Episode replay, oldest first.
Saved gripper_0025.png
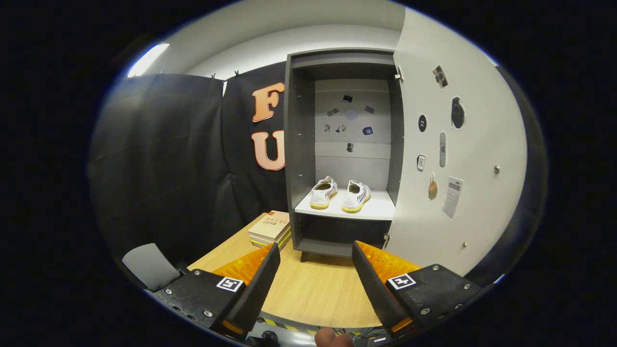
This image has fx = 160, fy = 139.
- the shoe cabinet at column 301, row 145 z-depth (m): 0.545
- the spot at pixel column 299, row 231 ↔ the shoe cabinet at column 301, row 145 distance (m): 0.367
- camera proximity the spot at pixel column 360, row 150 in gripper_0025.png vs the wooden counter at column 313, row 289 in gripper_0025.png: wooden counter at column 313, row 289 in gripper_0025.png
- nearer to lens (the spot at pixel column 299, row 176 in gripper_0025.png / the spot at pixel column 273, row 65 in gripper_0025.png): spot at pixel column 299, row 176 in gripper_0025.png
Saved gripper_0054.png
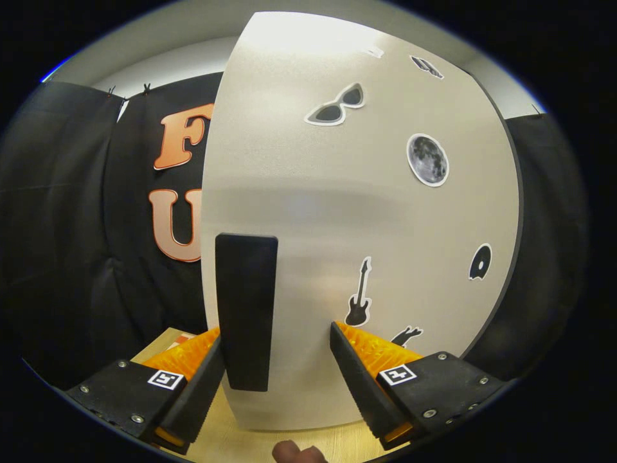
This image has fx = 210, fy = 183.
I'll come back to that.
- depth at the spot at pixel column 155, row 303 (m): 0.664
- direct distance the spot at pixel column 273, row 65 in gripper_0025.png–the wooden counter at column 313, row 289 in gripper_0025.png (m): 1.483
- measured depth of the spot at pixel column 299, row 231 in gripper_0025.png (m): 0.571
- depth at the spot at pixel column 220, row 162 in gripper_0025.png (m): 1.029
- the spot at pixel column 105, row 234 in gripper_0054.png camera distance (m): 0.565
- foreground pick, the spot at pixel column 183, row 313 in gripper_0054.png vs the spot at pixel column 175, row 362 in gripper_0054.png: spot at pixel column 175, row 362 in gripper_0054.png
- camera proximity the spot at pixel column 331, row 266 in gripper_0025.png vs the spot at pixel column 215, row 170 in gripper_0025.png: spot at pixel column 331, row 266 in gripper_0025.png
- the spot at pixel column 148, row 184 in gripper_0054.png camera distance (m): 0.609
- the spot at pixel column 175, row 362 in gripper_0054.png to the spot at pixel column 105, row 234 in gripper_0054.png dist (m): 0.906
